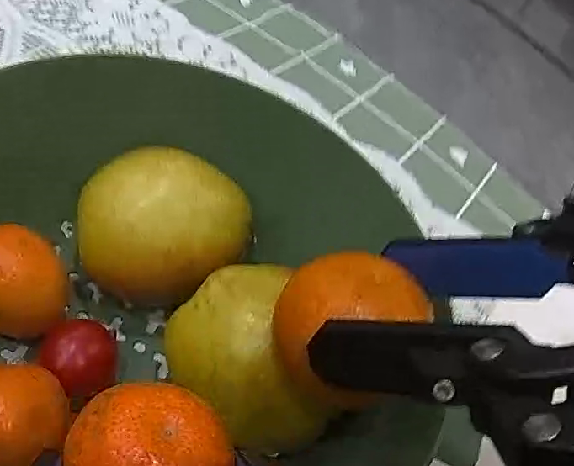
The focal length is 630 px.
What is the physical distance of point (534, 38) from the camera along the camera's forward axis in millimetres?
1952

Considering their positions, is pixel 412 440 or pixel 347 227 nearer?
pixel 412 440

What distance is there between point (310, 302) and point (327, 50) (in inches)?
12.88

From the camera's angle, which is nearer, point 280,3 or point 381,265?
point 381,265

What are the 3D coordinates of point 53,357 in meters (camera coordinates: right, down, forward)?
(-0.082, 0.043, 0.207)

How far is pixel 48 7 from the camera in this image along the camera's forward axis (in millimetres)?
381

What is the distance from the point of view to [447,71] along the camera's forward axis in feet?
4.880

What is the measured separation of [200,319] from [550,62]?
1.976 metres

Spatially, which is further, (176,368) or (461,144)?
(461,144)

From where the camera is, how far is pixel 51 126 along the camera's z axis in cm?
22.8

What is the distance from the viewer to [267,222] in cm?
26.8

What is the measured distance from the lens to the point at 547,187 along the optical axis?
1346 millimetres

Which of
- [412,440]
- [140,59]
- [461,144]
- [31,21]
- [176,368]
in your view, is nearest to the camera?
[412,440]

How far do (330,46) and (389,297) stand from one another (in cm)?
33.3

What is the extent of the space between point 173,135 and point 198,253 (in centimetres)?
5.6

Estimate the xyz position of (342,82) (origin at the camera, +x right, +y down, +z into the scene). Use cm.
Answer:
(4.1, -10.6, 43.5)

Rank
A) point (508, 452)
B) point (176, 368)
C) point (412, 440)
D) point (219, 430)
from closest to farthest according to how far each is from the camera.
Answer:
point (508, 452)
point (219, 430)
point (412, 440)
point (176, 368)

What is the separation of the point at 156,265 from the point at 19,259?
49mm

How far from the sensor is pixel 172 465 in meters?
0.127

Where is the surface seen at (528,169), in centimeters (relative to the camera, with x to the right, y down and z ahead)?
(55.2, -15.4, 135.4)

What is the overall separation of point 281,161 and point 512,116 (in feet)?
4.499

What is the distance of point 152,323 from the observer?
25.7cm

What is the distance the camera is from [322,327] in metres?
0.158
